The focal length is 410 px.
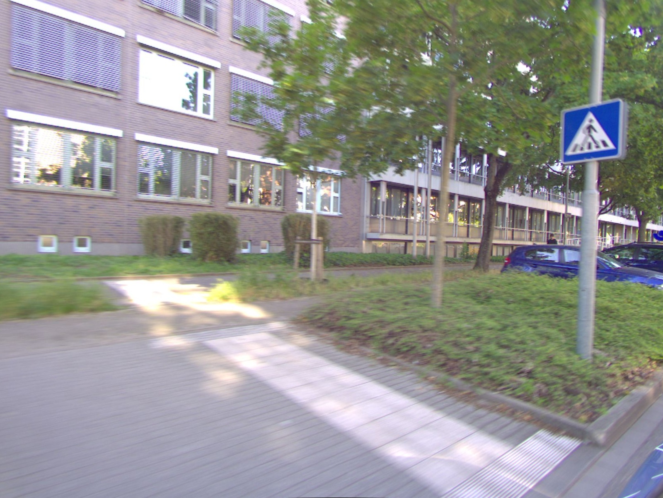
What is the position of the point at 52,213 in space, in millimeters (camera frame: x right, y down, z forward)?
(-9491, -1141, 14142)

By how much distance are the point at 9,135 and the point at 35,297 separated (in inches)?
394

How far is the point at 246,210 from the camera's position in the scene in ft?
62.0

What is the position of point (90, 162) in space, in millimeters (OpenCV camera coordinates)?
(-8705, -3012, 15015)

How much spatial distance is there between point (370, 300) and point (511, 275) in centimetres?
513

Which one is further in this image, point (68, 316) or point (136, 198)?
point (136, 198)

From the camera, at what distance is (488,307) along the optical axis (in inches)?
234

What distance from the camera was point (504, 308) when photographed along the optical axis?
20.0 ft

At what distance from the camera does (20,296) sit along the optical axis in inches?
243

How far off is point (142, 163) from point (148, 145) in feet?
2.35

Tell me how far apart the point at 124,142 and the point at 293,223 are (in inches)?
284

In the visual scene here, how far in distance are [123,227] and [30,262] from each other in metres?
4.79

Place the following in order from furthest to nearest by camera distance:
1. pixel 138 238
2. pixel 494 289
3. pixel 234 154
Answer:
pixel 234 154, pixel 138 238, pixel 494 289

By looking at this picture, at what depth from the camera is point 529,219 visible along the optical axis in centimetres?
3556

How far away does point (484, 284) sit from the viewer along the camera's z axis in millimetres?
8526

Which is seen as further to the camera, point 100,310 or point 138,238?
point 138,238

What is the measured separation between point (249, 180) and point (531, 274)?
13.4m

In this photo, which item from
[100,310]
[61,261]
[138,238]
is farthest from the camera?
[138,238]

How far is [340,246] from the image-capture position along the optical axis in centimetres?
2268

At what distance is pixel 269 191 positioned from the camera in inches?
865

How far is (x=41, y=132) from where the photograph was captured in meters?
13.9

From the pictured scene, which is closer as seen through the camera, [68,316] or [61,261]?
[68,316]

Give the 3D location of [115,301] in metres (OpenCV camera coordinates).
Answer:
(-3.68, 0.87, 7.09)
